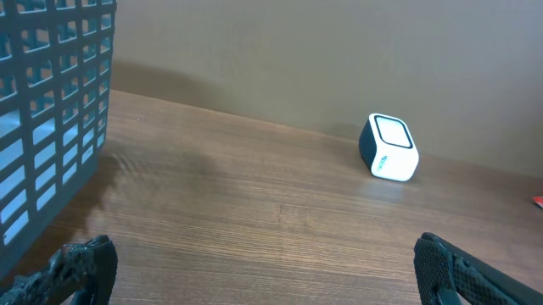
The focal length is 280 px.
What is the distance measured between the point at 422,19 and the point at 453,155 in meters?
0.367

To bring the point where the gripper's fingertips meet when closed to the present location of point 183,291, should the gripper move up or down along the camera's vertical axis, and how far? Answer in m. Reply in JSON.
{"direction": "down", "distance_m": 0.093}

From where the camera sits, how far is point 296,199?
16.12 inches

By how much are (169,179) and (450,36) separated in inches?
23.75

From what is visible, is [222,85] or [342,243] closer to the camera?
[342,243]

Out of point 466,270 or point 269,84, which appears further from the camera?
point 269,84

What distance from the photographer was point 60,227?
27.5 cm

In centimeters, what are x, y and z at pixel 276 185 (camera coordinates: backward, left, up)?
(-42.8, -0.6, -4.9)

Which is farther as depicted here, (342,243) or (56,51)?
(342,243)

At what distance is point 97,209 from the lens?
306 millimetres

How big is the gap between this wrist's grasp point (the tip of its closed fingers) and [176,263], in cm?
21.6

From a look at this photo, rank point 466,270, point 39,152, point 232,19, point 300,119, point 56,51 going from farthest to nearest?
point 300,119, point 232,19, point 39,152, point 56,51, point 466,270

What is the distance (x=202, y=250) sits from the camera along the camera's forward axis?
29.4cm

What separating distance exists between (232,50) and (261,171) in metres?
0.264

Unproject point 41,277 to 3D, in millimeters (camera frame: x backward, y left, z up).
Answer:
(-65, 55, -30)

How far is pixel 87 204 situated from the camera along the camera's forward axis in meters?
0.308

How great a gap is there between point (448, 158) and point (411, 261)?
1.550ft

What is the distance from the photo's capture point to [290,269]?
30.0 centimetres

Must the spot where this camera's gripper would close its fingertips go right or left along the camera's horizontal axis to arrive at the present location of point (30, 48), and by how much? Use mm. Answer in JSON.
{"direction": "left", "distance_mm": 162}

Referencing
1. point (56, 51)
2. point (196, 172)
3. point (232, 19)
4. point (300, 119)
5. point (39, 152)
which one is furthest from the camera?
point (300, 119)

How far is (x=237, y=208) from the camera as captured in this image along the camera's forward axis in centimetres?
36.2

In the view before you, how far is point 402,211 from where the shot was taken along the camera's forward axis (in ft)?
1.487

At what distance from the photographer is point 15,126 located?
0.181 m

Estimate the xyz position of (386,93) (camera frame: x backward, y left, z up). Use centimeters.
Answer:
(-61.5, -25.6, 13.4)

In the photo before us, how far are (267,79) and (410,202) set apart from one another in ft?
1.203

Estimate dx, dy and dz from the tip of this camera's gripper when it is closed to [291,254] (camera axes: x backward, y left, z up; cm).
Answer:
(-22.4, -2.3, -8.4)

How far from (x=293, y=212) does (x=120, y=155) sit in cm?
26.2
